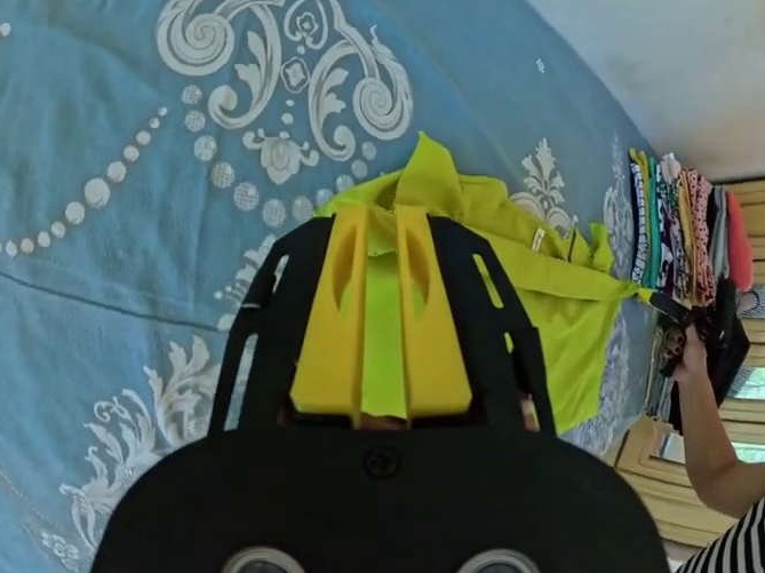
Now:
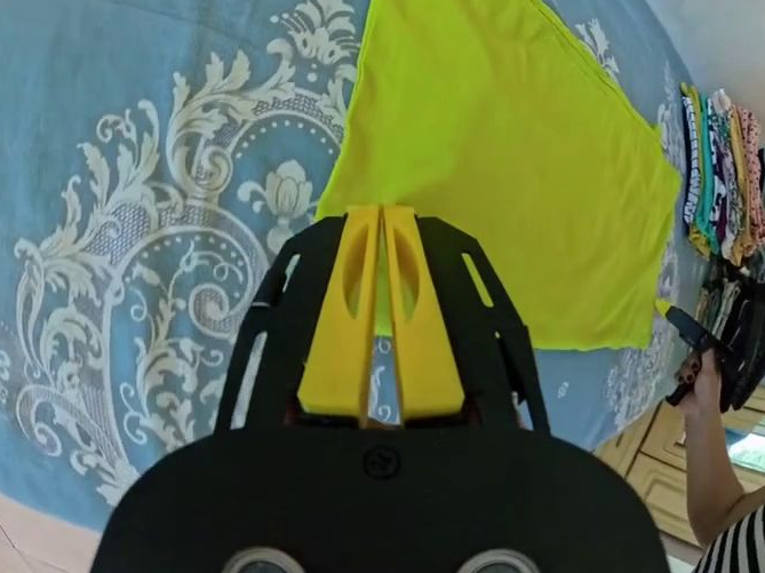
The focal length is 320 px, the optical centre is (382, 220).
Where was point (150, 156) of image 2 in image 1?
[149, 433]
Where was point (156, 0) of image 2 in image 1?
[101, 292]
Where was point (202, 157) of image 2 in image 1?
[191, 428]
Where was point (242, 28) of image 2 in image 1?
[192, 312]
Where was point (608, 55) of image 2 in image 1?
[554, 174]
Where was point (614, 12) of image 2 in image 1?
[563, 115]
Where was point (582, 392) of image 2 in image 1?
hidden
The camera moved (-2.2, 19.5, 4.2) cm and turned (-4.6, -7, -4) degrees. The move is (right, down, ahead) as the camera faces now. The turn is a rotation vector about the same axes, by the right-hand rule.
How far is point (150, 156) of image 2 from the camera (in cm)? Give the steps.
Same point in image 1: (149, 433)
Lens distortion: too large to triangulate
Estimated depth ≈ 18.7 cm
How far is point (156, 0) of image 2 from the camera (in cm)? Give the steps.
Same point in image 1: (101, 292)
Lens distortion: too large to triangulate
Estimated depth ≈ 17.5 cm
